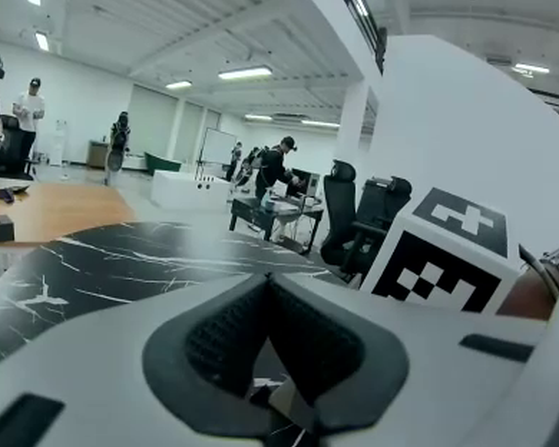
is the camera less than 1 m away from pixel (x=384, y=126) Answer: No
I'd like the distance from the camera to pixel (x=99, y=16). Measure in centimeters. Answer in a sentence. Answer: The distance between the lens and pixel (x=99, y=16) is 156.0 cm.
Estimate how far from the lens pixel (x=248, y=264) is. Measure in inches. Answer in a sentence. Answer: The estimated depth of pixel (x=248, y=264) from the camera is 28.0 in.
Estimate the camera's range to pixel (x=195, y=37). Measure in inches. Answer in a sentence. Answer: The distance from the camera to pixel (x=195, y=37) is 85.4 in.
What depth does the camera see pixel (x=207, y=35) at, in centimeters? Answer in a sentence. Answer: The camera sees pixel (x=207, y=35) at a depth of 205.6 cm.
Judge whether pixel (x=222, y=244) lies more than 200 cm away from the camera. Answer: No
